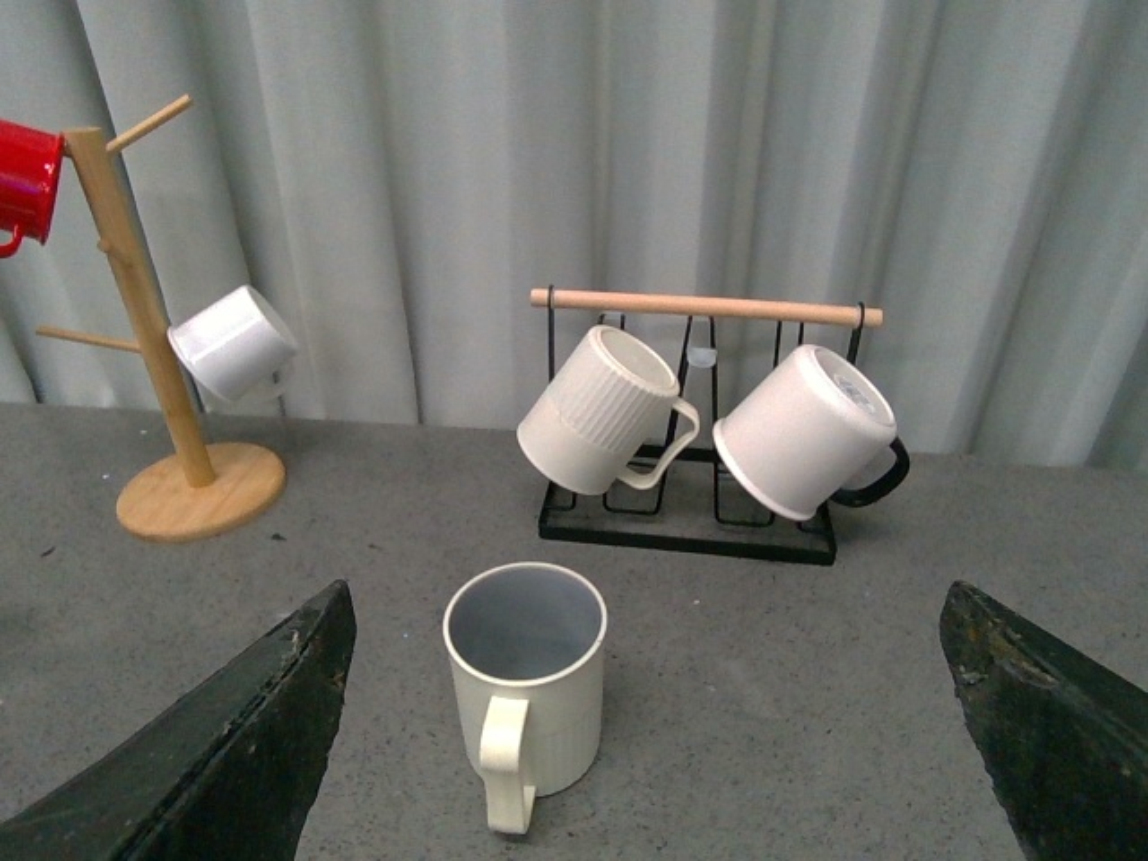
| the cup overall length (inches) | 4.8 |
| gripper opening for the cup (inches) | 2.8 |
| the black rack or the cup in front | cup |
